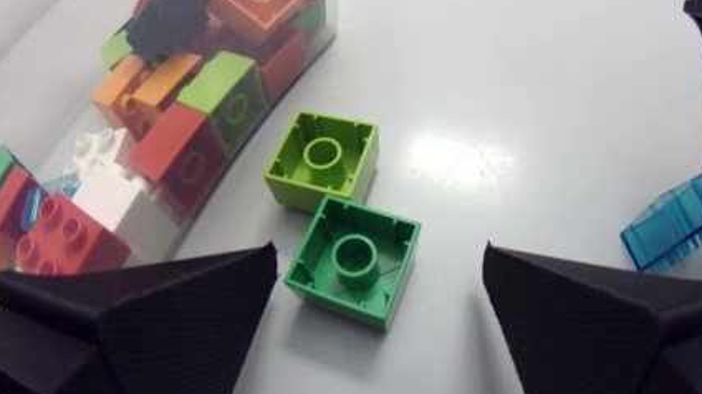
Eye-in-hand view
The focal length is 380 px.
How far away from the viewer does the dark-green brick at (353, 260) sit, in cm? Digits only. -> 12.0
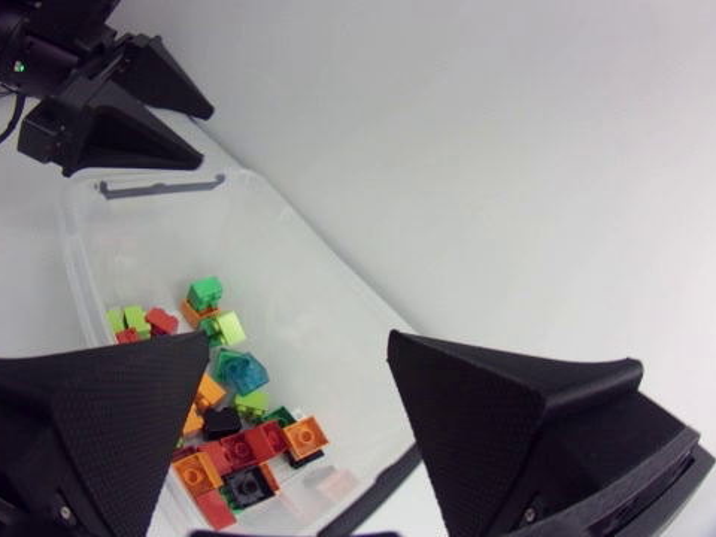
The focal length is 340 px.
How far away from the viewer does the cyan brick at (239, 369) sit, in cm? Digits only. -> 30.4
